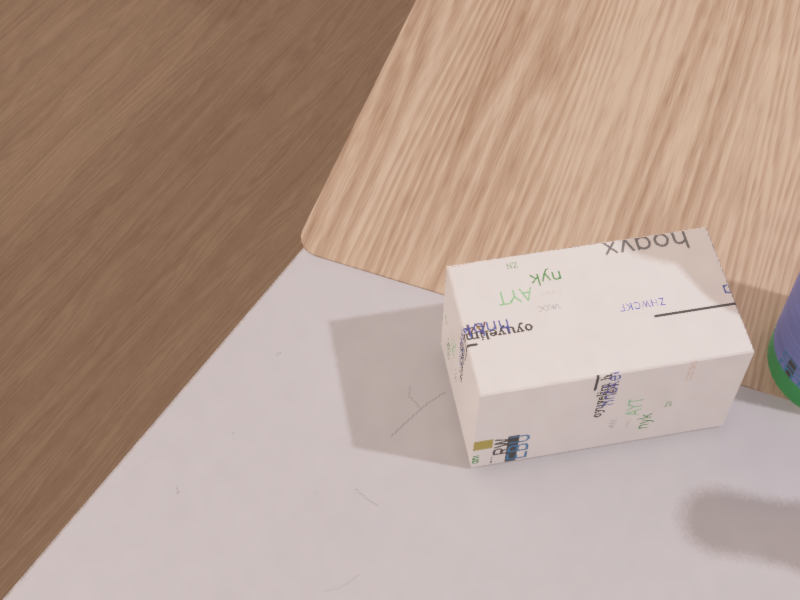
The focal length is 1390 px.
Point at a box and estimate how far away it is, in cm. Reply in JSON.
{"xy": [591, 345], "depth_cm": 64.6}
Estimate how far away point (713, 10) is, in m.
0.868
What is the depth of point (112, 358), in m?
1.816
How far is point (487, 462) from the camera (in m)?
0.690
